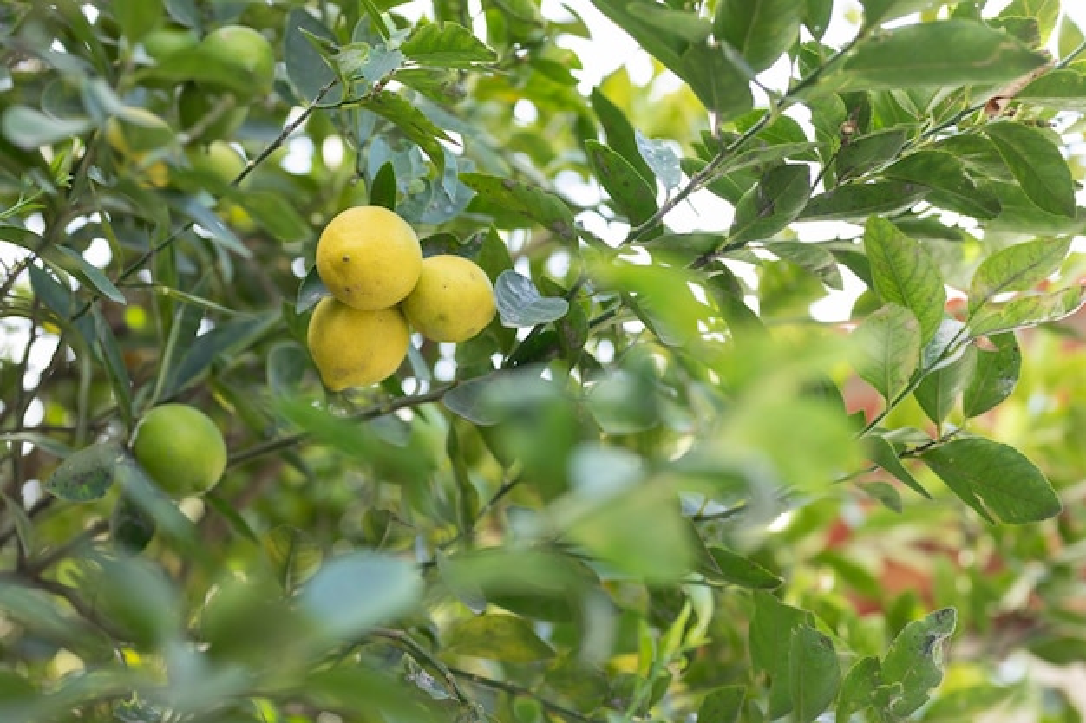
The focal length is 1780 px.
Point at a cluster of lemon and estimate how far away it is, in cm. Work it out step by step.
Location: (387, 297)
Edges: (309, 326), (476, 264)
Span in pixels = √((476 − 309)² + (326 − 264)²) = 178 px
Real span ≈ 10.4 cm
Depth = focal length × real span / span in pixels = 1780 × 10.4 / 178 = 104.0 cm
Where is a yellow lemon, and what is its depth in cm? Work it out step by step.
Location: (368, 257)
Edges: (328, 224), (410, 292)
Span in pixels = √((410 − 328)² + (292 − 224)²) = 107 px
Real span ≈ 6.0 cm
Depth = focal length × real span / span in pixels = 1780 × 6.0 / 107 = 99.8 cm
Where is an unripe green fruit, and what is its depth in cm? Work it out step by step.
Location: (179, 449)
Edges: (146, 413), (214, 484)
Span in pixels = √((214 − 146)² + (484 − 413)²) = 98 px
Real span ≈ 6.3 cm
Depth = focal length × real span / span in pixels = 1780 × 6.3 / 98 = 114.4 cm
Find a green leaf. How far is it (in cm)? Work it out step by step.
Location: (937, 58)
Edges: (845, 63), (1043, 56)
Span in pixels = √((1043 − 845)² + (63 − 56)²) = 198 px
Real span ≈ 9.8 cm
Depth = focal length × real span / span in pixels = 1780 × 9.8 / 198 = 88.1 cm
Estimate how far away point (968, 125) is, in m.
1.066
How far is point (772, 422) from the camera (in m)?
0.638
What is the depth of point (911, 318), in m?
0.993
